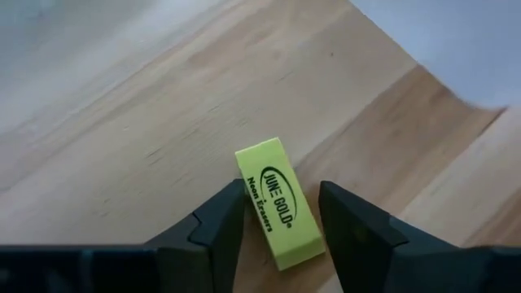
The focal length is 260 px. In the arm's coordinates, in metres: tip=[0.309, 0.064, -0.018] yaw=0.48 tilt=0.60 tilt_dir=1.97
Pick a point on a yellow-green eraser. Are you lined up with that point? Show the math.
Yellow-green eraser: at (277, 202)
Where the gripper would land if it went straight down: (286, 194)
Offset right in the picture ~ -0.005 m
Offset up in the picture ~ -0.003 m
Picture right, in the arm's axes = (cos(yaw), sin(yaw)) = (cos(0.48), sin(0.48)) = (0.887, 0.462)
Picture up, in the arm's axes = (-sin(yaw), cos(yaw)) = (-0.462, 0.887)
Move = offset right * picture right + offset up * picture up = -0.005 * (0.887, 0.462) + (-0.003) * (-0.462, 0.887) = (-0.003, -0.005) m
Target = tip + move = (0.309, 0.064) + (-0.003, -0.005) = (0.306, 0.059) m
Distance to move = sqrt((-0.003)**2 + (-0.005)**2) = 0.006 m
Lined up (within 0.02 m)? 0.006 < 0.02, so yes
